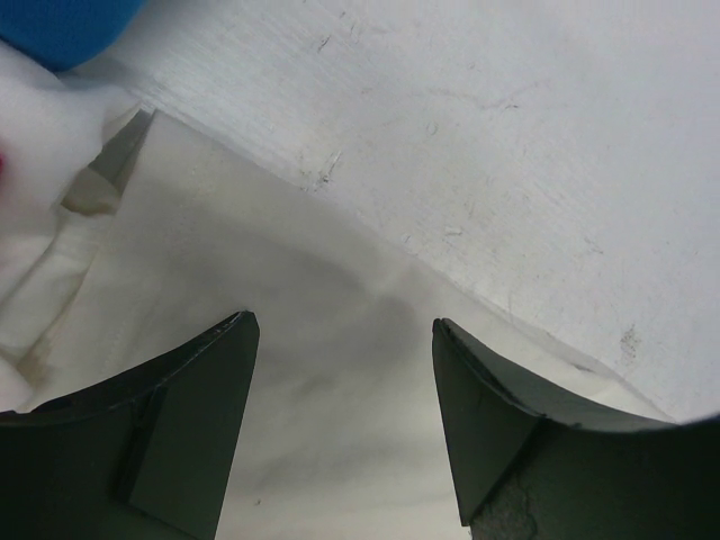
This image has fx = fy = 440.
the white cloth at (x=56, y=123) left or right of hand - Left
the white cloth at (x=56, y=123) depth estimate - 3.5 inches
